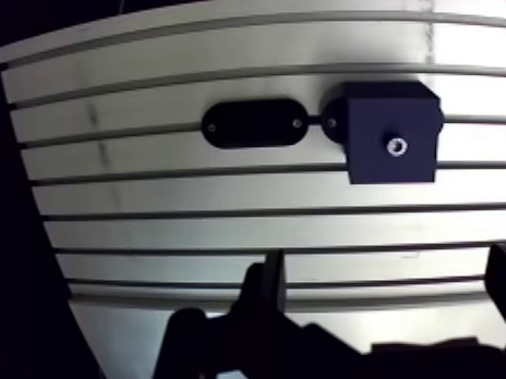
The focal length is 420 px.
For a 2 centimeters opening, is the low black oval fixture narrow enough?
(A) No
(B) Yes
A
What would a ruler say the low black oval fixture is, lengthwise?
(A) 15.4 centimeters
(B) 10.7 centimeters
B
